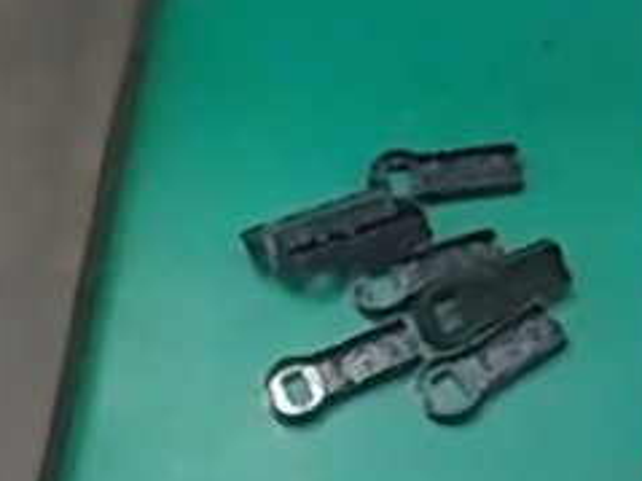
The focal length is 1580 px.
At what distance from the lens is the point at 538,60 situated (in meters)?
0.59

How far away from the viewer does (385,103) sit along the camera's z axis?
0.58 m

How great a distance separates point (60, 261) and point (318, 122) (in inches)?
4.32

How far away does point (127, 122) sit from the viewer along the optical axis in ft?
1.88

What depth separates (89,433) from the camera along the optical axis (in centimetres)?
52.6

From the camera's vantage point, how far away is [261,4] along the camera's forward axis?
23.80 inches

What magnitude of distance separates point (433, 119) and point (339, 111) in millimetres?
35

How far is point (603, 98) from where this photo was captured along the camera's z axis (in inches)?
22.90

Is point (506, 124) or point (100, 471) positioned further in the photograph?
point (506, 124)

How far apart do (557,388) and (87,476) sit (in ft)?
0.52

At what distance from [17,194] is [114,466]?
106mm

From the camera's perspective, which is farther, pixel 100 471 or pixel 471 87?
pixel 471 87

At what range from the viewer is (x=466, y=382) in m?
0.53

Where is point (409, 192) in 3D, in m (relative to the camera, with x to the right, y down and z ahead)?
(0.032, -0.017, 0.563)

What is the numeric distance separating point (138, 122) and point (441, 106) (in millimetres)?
112

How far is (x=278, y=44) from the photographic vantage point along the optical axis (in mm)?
594

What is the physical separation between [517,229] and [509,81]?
6.5 cm

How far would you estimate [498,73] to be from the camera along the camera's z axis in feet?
1.94

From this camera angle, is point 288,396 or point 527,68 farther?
point 527,68

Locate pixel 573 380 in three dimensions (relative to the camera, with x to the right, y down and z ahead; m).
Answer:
(0.085, 0.047, 0.533)

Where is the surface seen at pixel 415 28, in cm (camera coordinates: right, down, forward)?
(3.6, -8.1, 60.2)
